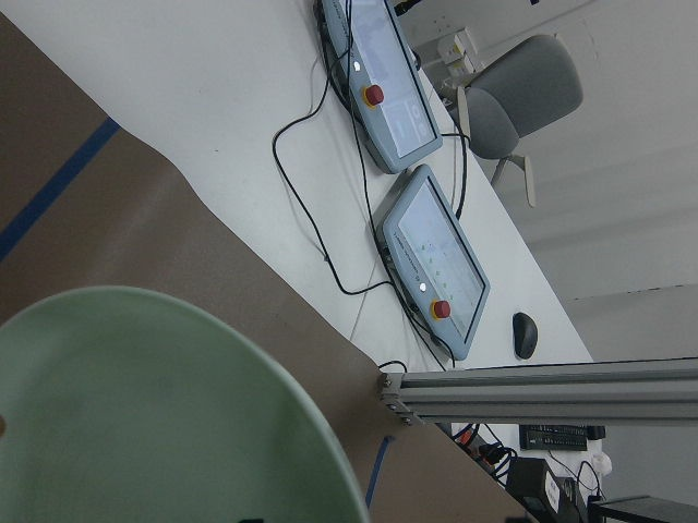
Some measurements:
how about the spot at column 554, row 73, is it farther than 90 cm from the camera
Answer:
yep
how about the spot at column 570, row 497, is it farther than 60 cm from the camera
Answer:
yep
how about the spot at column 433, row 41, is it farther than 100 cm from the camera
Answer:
yep
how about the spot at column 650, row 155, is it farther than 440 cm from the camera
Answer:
nope
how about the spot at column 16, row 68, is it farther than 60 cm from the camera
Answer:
nope
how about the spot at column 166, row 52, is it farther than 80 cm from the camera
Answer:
nope
